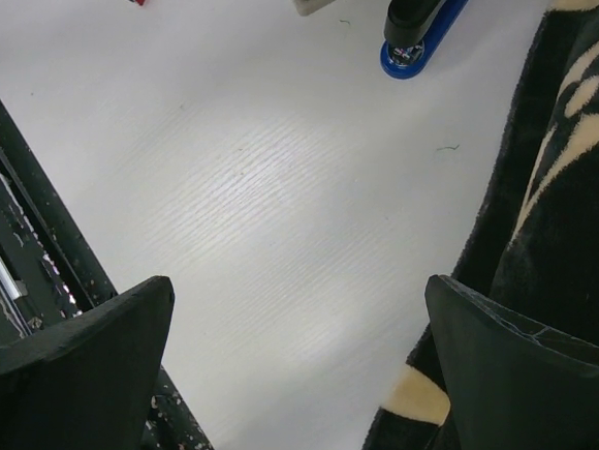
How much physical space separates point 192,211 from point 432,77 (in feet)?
0.76

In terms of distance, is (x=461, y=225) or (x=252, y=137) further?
(x=252, y=137)

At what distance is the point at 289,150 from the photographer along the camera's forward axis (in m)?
0.38

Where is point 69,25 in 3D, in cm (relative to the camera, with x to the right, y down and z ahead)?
(-22.4, -19.5, 43.8)

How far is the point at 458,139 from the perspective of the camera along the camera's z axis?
0.35 metres

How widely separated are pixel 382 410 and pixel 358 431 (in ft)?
0.10

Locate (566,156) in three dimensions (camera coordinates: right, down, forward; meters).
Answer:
(0.139, -0.035, 0.230)

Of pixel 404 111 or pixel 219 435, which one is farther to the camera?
pixel 219 435

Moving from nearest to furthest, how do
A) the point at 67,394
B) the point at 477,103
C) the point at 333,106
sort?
1. the point at 67,394
2. the point at 477,103
3. the point at 333,106

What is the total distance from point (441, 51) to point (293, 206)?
0.559 feet

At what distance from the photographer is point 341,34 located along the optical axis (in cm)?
37.4

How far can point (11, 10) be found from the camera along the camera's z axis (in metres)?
0.46

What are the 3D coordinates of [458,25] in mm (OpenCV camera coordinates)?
(125, -157, 352)

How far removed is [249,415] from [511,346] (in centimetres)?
33.0

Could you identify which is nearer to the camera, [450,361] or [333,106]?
[450,361]

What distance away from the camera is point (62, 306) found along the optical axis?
1.390 feet

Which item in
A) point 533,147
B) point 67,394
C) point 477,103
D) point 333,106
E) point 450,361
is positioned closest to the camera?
point 67,394

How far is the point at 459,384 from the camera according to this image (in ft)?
0.39

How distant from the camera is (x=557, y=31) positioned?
0.33 meters

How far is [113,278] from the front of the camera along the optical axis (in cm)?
41.2

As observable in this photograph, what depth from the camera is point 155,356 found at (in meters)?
0.13

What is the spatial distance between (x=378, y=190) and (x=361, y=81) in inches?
3.60

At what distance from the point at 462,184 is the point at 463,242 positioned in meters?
0.04
